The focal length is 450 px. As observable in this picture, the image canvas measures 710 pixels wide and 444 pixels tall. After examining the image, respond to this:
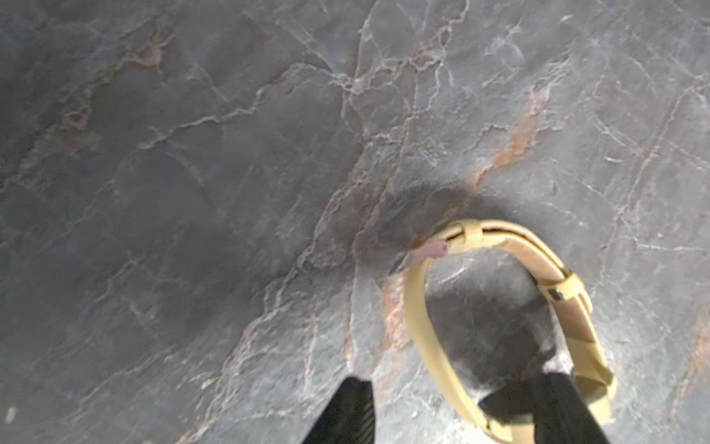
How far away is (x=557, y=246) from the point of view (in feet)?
0.463

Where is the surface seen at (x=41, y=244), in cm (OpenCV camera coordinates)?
(-7.8, 0.3, 13.7)

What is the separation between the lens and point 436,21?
0.130 m

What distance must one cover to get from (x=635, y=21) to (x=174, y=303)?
0.540ft

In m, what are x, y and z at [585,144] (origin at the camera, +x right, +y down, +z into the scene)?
(0.077, -0.024, 0.136)

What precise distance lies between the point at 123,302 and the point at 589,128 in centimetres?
14.5

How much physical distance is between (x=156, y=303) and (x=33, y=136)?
5.0 cm

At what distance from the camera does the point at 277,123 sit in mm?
134

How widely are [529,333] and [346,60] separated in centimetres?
9.9

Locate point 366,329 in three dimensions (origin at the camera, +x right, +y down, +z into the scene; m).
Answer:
(0.005, 0.029, 0.143)

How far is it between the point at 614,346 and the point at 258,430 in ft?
0.374

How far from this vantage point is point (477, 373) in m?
0.146

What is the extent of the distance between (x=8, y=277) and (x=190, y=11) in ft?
0.257

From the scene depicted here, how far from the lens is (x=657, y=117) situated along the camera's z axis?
0.136 m

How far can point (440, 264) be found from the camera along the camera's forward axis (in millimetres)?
140

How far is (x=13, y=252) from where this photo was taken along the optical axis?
0.137m

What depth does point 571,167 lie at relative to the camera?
0.137m

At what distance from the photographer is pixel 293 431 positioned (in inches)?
5.76
